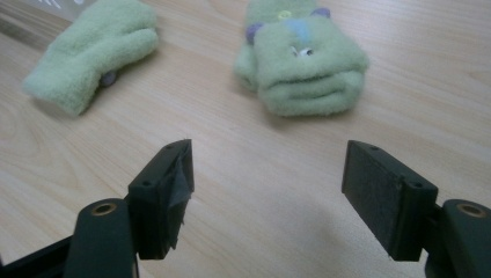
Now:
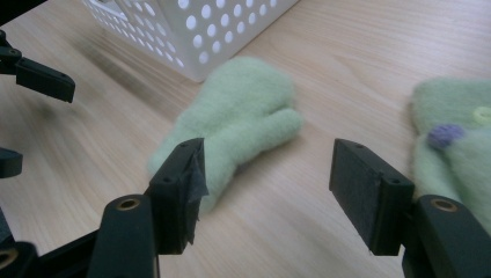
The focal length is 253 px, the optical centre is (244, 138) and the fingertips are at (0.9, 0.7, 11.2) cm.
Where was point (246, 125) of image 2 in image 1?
[107, 42]
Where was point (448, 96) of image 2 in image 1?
[263, 6]
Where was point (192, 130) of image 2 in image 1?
[61, 51]
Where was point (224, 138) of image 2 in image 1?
[86, 52]
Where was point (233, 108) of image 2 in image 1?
[97, 31]
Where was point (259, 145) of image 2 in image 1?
[117, 55]
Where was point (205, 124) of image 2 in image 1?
[72, 45]
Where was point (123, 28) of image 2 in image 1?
out of view
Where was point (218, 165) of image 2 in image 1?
[79, 72]
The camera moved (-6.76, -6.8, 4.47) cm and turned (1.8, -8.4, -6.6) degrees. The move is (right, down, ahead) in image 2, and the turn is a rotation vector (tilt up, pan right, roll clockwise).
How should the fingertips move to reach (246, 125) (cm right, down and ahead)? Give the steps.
Match in image 1: (107, 42)
Lens distortion: small
Corrected for the turn = (107, 42) rotated by (-1.8, 8.4, 6.6) degrees = (163, 45)
Shift in x = 163 - 246 = -83 px
Pixels from centre = 163 - 244 = -81 px
Depth = (focal length * move right - pixels from centre * move ahead) / shift = (253 * (-6.76) - (-81) * 4.47) / (-83) = (-1710.28 - (-362.07)) / (-83) = -1348.21 / (-83) = 16.2 cm
Right of the camera = (x - centre x) * depth / focal length = (246 - 244) * 16.2 / 253 = 0.1 cm
Down from the camera = (y - centre y) * depth / focal length = (125 - 138) * 16.2 / 253 = -0.8 cm
From the fingertips = (right, down, depth) - fingertips = (0.1, -0.8, 16.2) - (0.9, 0.7, 11.2) = (-0.8, -1.5, 5.0) cm
If I closed now, would that point be between the fingertips? no
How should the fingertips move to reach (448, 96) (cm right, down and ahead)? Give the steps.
Match in image 1: (263, 6)
Lens distortion: small
Corrected for the turn = (263, 6) rotated by (-1.8, 8.4, 6.6) degrees = (315, 18)
Shift in x = 315 - 448 = -133 px
Pixels from centre = 315 - 244 = 71 px
Depth = (focal length * move right - pixels from centre * move ahead) / shift = (253 * (-6.76) - 71 * 4.47) / (-133) = (-1710.28 - 317.37) / (-133) = -2027.65 / (-133) = 15.2 cm
Right of the camera ≈ 12.4 cm
Down from the camera ≈ -2.6 cm
From the fingertips = (right, down, depth) - fingertips = (12.4, -2.6, 15.2) - (0.9, 0.7, 11.2) = (11.5, -3.3, 4.0) cm
If I closed now, would that point be between the fingertips? no
